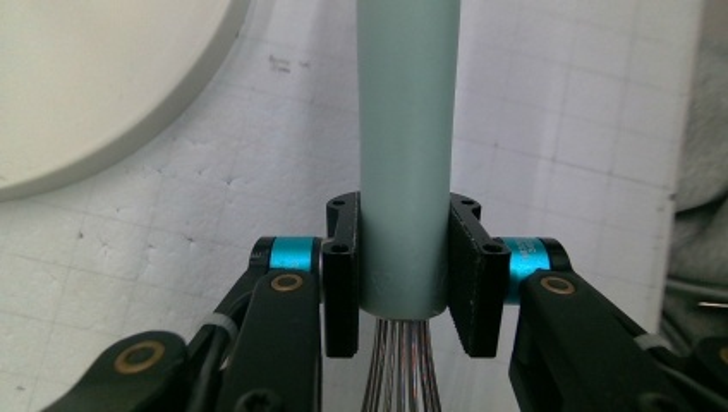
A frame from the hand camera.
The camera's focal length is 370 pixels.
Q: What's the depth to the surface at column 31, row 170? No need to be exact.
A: 5 in
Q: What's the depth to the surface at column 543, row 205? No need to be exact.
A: 6 in
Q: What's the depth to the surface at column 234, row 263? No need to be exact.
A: 5 in
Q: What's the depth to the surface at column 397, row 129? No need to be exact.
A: 3 in
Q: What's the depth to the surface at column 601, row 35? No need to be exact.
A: 6 in
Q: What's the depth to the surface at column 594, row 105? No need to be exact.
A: 6 in
